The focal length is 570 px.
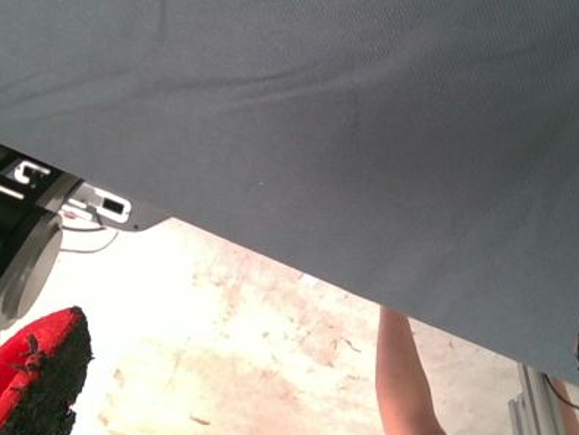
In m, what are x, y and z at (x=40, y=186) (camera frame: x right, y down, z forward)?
(-0.258, -0.032, 0.580)

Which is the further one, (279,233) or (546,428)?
(546,428)

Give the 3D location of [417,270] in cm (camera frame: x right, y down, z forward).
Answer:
(5.7, 2.4, 25.7)

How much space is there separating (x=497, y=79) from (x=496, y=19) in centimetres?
2.2

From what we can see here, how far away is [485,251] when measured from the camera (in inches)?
9.63

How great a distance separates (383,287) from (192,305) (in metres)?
1.353

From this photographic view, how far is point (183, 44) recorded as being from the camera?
19.8cm

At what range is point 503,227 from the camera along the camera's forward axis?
236 millimetres

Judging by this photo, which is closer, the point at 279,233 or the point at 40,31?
the point at 40,31

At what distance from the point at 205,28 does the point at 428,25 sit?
2.97 inches

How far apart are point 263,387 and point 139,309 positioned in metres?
0.471

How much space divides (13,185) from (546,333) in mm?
513

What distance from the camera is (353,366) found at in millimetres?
1659

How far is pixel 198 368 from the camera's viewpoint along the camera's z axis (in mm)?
1770

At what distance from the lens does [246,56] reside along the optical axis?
19.9cm

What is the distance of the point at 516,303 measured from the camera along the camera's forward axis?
0.863 ft

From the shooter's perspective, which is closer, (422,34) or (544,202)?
(422,34)

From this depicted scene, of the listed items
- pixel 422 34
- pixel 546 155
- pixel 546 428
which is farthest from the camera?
pixel 546 428

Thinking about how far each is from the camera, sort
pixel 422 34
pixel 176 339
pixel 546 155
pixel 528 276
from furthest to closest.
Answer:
pixel 176 339 > pixel 528 276 > pixel 546 155 > pixel 422 34

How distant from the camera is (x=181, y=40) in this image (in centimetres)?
19.7

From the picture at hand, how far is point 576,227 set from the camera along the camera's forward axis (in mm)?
231

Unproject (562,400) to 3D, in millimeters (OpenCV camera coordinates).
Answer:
(463, 311, 968)

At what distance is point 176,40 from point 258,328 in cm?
145.2
